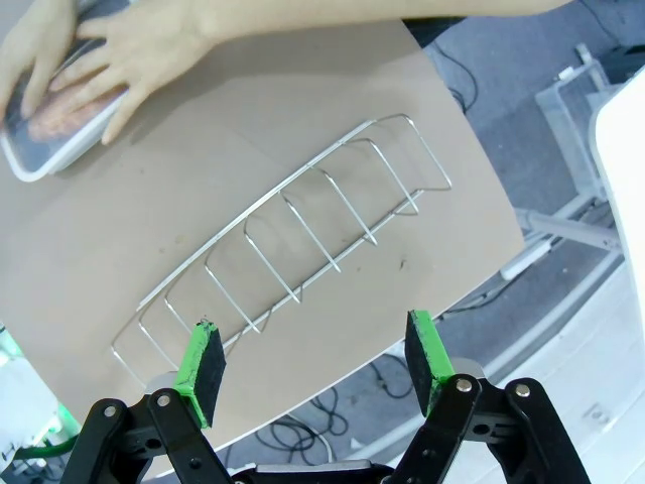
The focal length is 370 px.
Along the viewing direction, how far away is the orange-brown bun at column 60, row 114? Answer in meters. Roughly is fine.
Close to 0.26 m.
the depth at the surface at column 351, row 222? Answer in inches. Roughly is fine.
Maybe 14 in.
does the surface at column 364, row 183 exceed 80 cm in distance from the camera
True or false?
False
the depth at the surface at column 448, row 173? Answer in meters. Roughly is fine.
The surface at column 448, row 173 sits about 0.35 m away.
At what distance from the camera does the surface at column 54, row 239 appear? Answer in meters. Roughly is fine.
Roughly 0.33 m from the viewpoint.
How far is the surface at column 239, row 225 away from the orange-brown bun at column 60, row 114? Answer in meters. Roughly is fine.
It's about 0.21 m.
